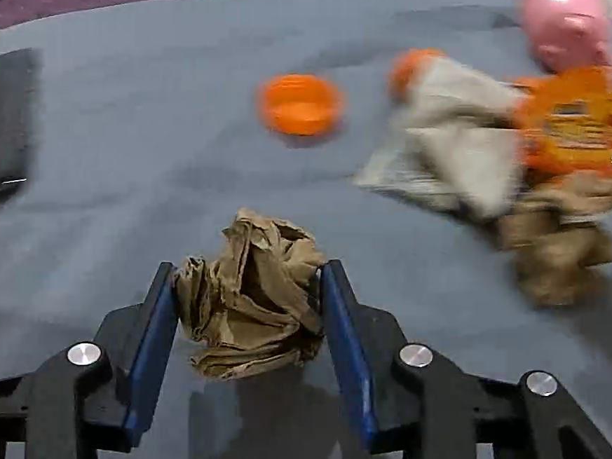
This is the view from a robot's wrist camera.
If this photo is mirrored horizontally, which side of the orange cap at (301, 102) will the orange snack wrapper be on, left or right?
left
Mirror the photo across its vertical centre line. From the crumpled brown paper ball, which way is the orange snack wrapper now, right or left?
left
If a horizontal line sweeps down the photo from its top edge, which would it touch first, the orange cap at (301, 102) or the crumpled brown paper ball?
the orange cap
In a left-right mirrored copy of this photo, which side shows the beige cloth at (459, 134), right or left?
left
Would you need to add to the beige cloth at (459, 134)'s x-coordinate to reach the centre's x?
no
